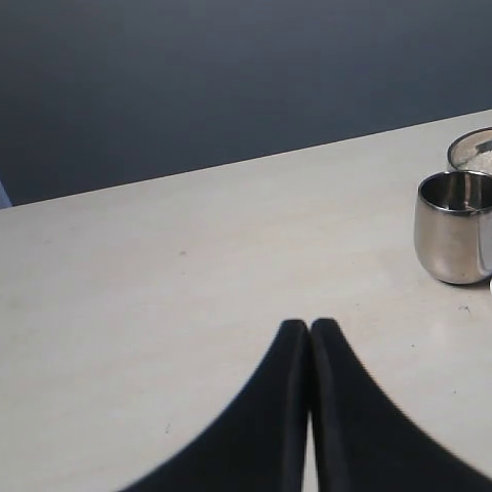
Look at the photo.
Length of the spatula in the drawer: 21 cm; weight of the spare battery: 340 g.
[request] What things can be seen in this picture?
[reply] There are shiny metal containers, a pale table, a dark backdrop and dark gripper fingers.
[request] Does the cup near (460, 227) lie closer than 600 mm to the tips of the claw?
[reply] yes
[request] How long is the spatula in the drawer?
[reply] The spatula in the drawer is 21 cm long.
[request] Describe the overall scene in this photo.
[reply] A pale tabletop fills most of the view, with a dark bluish-grey area behind it. Shiny metal containers sit near the right edge, partly cut off by the frame. The dark, pointed fingers of a gripper reach in from the bottom.
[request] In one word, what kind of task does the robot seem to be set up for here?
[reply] Manipulation
